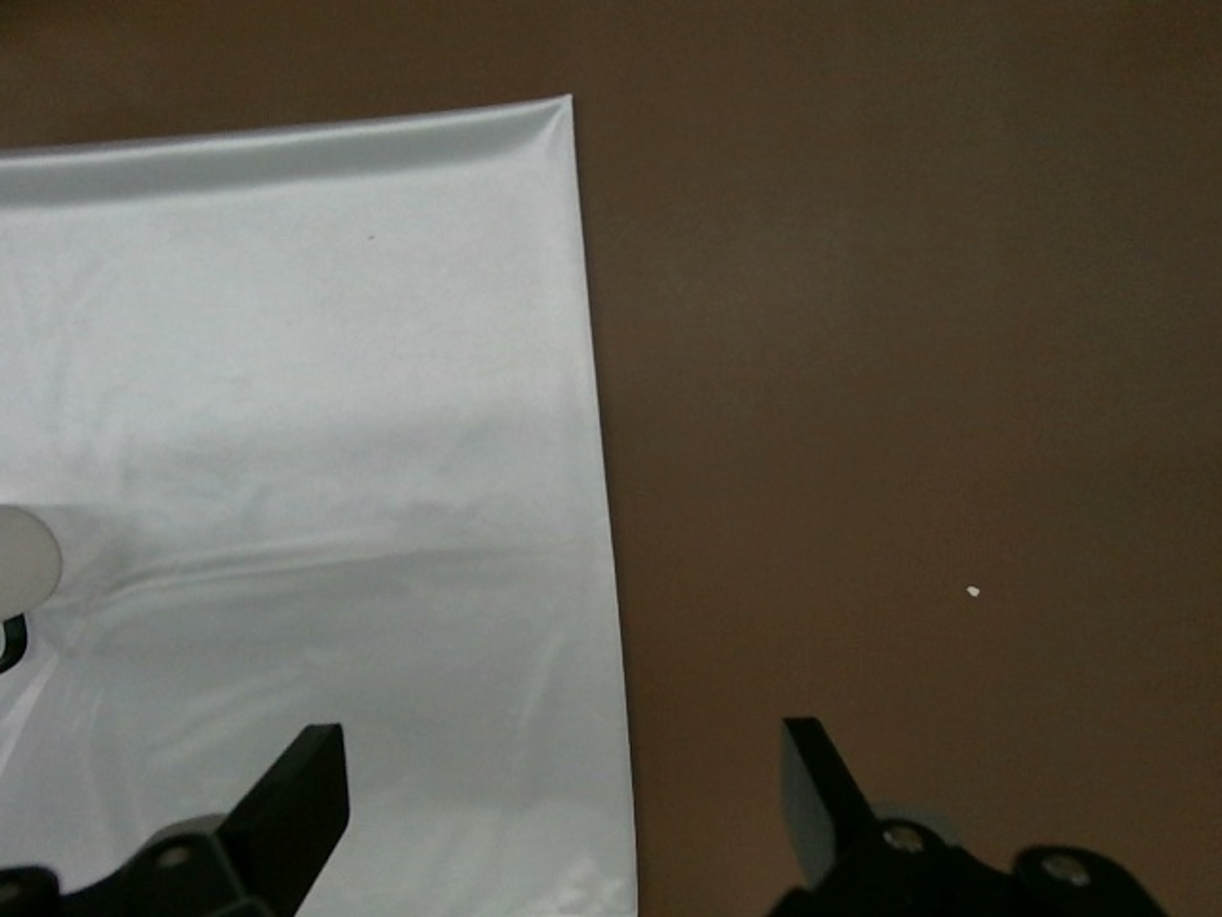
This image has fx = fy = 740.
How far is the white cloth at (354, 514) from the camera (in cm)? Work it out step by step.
Real size: about 44.2 cm
Edges: (51, 527), (606, 505)
Size in the image = sqrt((606 - 51)^2 + (527 - 505)^2) = 555 px
Distance from the camera = focal length * real size / size in the image = 740 * 44.2 / 555 = 58.9 cm
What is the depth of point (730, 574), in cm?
60.0
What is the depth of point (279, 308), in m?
0.56
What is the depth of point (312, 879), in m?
0.13
